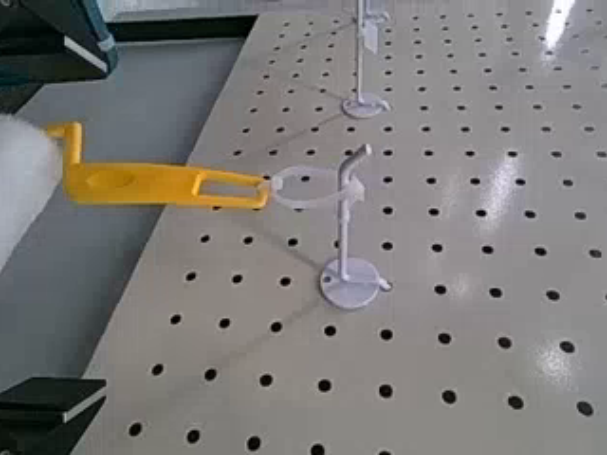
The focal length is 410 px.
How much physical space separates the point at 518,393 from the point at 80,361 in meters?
0.24

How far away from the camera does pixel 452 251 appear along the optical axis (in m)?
0.24

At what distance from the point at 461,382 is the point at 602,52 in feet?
1.13

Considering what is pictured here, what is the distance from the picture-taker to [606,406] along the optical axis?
0.18m

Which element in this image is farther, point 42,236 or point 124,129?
point 124,129

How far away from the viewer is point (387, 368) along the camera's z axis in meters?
0.20

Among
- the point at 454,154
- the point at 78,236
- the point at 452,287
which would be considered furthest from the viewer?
the point at 78,236

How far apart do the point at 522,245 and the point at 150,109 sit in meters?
0.37

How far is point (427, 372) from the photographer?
7.65 inches

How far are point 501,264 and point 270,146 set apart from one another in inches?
7.30

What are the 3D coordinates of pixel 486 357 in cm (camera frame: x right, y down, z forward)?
(8.8, 6.3, 19.6)

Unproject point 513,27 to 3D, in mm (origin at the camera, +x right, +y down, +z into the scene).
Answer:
(209, -200, 406)

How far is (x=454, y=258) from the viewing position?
0.23 m

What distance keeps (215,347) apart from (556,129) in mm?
282

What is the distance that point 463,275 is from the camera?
0.744ft

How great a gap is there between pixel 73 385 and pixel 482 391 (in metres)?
0.17

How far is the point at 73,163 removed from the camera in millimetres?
190

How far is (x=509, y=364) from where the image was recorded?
0.19 meters

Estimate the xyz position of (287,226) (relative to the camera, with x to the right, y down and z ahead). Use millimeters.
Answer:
(-10, -1, 265)

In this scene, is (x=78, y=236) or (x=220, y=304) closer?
(x=220, y=304)

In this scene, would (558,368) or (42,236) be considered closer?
(558,368)

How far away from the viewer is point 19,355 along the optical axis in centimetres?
25.6

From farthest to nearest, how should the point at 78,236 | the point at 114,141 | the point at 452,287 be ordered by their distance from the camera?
the point at 114,141 → the point at 78,236 → the point at 452,287
